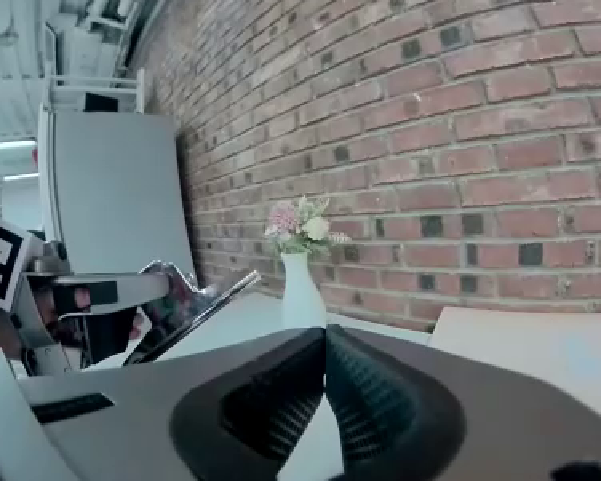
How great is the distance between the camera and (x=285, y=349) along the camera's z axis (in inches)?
3.72

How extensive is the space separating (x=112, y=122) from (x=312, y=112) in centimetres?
83.4

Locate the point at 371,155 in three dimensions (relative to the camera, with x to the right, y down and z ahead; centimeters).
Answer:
(15.2, -18.1, 48.2)

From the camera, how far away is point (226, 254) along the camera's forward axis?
99.5cm

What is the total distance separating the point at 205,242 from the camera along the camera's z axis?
1108 mm

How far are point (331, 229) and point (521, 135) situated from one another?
455 mm

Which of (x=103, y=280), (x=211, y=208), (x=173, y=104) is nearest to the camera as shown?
(x=103, y=280)

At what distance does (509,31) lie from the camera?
0.232m

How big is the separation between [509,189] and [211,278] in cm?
117.1

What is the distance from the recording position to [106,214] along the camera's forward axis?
0.809 m

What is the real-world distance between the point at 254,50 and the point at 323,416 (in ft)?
3.108

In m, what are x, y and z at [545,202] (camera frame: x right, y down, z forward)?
(0.408, -0.050, 0.285)

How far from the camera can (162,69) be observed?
1189mm

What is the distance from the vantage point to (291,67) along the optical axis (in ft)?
1.838

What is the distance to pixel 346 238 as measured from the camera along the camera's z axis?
52.4cm

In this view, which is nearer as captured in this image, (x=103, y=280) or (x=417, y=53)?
(x=103, y=280)

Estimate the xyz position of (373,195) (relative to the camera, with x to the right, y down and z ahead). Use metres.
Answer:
(0.159, -0.096, 0.505)

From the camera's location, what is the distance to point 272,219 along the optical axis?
1.557ft

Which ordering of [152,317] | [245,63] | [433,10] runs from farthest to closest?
1. [245,63]
2. [433,10]
3. [152,317]

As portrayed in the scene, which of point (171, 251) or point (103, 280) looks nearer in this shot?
point (103, 280)

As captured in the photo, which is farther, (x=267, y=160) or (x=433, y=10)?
(x=267, y=160)

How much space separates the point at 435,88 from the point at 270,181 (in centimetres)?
50.7

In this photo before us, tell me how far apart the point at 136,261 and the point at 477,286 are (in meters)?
1.125
